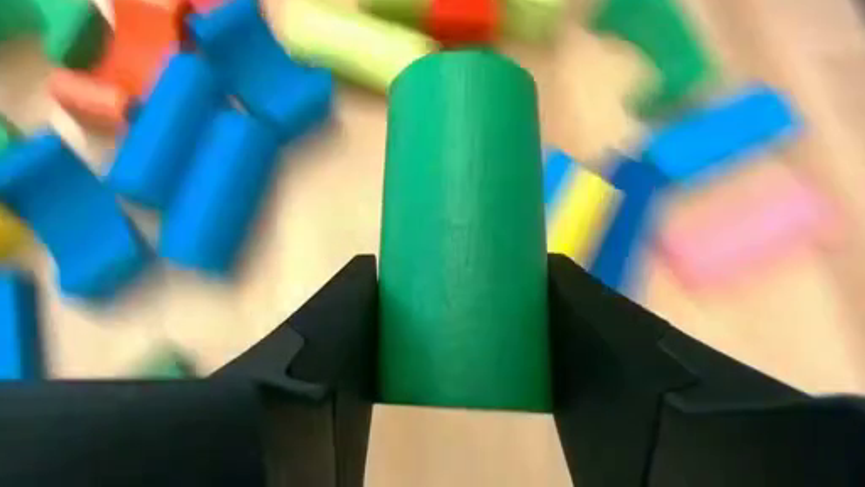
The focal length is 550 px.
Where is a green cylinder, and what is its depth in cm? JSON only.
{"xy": [462, 342], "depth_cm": 8.0}
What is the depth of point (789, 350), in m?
0.221
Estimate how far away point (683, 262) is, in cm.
22.0
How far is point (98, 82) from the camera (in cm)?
20.5
